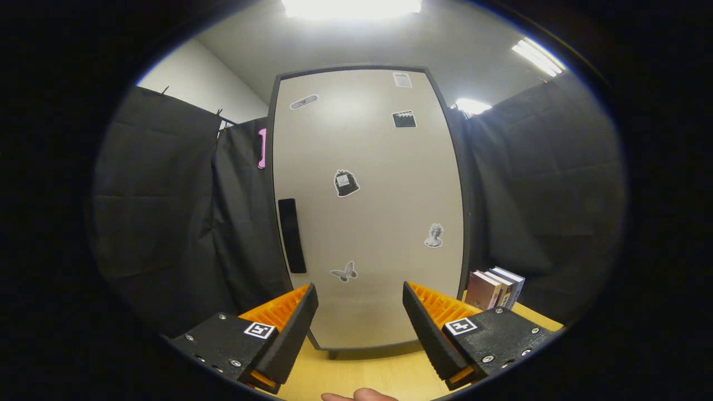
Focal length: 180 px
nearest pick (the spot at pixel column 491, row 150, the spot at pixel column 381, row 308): The spot at pixel column 381, row 308
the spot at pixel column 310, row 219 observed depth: 10.8 inches
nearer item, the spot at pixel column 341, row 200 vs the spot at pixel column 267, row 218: The spot at pixel column 341, row 200
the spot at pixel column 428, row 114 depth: 10.8 inches
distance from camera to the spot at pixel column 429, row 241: 11.2 inches
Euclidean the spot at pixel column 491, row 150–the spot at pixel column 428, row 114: 35.2 inches
